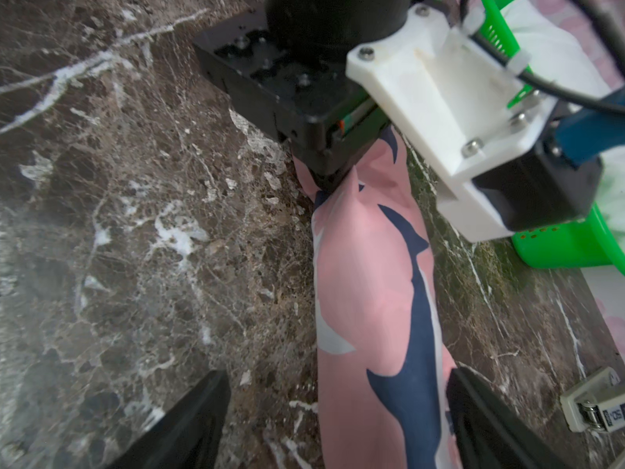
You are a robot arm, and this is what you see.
distance left right from fingers to the green basket at (579, 243), in m? Use signs: + is left.
-0.249
how far ahead along the gripper direction is the green basket at (579, 243)
(Unit: m)
0.178
